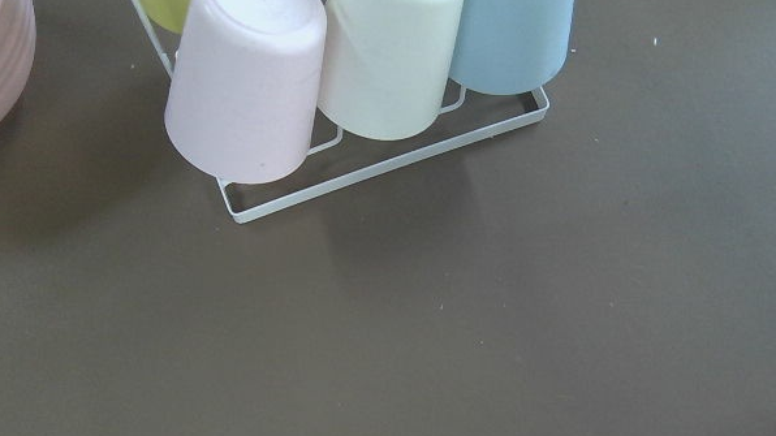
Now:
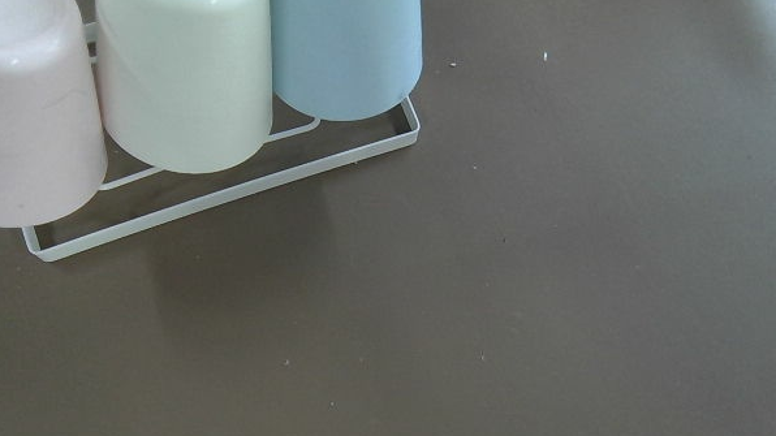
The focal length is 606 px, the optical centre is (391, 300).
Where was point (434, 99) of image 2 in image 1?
[558, 81]
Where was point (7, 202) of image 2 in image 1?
[253, 161]
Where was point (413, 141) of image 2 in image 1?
[541, 117]
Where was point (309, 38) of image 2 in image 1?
[488, 24]
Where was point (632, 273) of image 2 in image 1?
[743, 231]
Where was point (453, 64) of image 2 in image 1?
[573, 50]
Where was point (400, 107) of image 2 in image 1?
[528, 89]
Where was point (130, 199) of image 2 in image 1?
[304, 172]
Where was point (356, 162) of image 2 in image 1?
[492, 136]
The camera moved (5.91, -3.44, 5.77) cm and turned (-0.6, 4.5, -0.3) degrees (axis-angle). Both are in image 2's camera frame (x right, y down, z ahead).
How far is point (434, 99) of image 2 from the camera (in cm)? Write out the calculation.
Match in image 1: (558, 81)
Lens distortion: small
Without the rotation = (558, 81) rotated by (0.6, -4.5, 0.3) degrees = (509, 79)
Disparity in x = 509 − 434 = 75 px
Pixels from centre = 509 − 391 = 118 px
Depth = (focal length × move right − pixels from centre × move ahead) ÷ disparity = (606 × 5.91 − 118 × 5.77) ÷ 75 = (3581.46 − 680.86) ÷ 75 = 2900.6 ÷ 75 = 38.7 cm
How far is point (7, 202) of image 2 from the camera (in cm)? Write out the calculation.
Match in image 1: (253, 161)
Lens distortion: small
Without the rotation = (253, 161) rotated by (0.6, -4.5, 0.3) degrees = (202, 150)
Disparity in x = 202 − 7 = 195 px
Pixels from centre = 202 − 391 = -189 px
Depth = (focal length × move right − pixels from centre × move ahead) ÷ disparity = (606 × 5.91 − (-189) × 5.77) ÷ 195 = (3581.46 − (-1090.53)) ÷ 195 = 4671.99 ÷ 195 = 24.0 cm
